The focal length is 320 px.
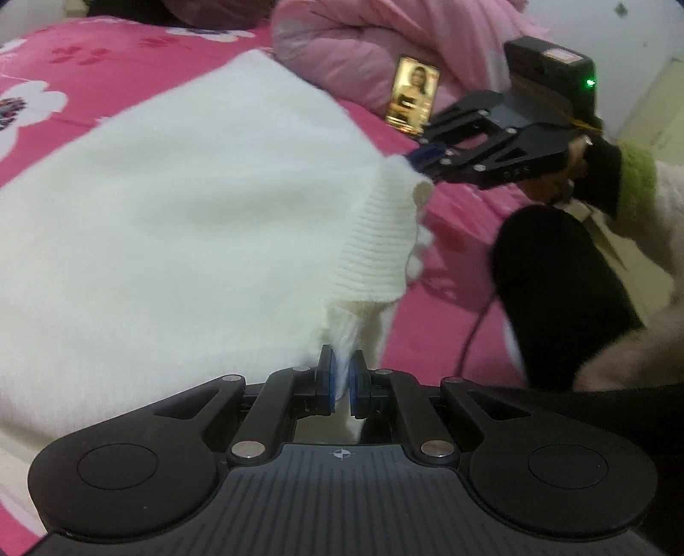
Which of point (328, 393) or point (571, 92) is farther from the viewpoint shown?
point (571, 92)

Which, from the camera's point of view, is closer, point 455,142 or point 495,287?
point 455,142

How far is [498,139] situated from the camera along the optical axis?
20.7 centimetres

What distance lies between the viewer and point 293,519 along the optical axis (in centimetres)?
4.4

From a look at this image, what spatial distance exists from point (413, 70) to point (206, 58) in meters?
0.360

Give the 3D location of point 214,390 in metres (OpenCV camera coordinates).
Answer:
(-0.038, 0.032, 0.087)

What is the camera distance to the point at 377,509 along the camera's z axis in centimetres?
4.6

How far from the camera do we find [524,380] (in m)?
0.268

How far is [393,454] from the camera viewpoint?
6.1cm

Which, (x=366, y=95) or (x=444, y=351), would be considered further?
(x=366, y=95)

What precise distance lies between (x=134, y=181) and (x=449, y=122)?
0.850 ft

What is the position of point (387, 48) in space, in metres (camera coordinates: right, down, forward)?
(0.072, -0.382, 0.420)

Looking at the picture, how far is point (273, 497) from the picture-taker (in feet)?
0.160

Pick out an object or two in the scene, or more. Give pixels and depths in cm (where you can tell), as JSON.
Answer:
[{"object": "cream sweater", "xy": [179, 205]}, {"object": "small gold card", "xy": [412, 96], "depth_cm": 46.6}]

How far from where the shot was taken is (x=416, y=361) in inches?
8.95

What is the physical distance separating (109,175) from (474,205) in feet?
1.492

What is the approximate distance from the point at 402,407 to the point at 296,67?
526 mm

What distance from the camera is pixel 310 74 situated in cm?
44.0
